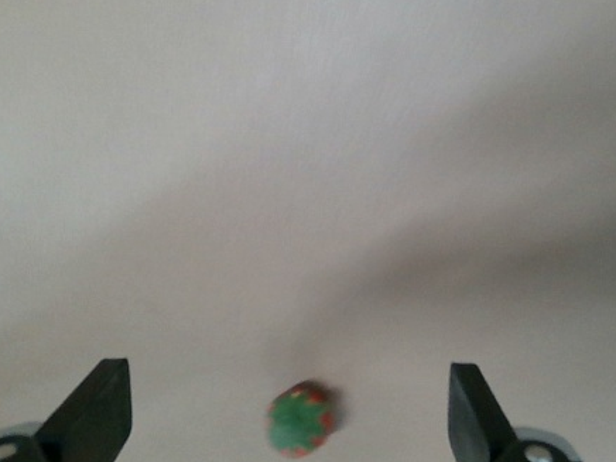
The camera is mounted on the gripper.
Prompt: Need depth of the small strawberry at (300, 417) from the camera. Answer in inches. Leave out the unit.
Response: 10.5

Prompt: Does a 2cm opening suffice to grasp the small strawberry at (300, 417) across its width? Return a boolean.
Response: false

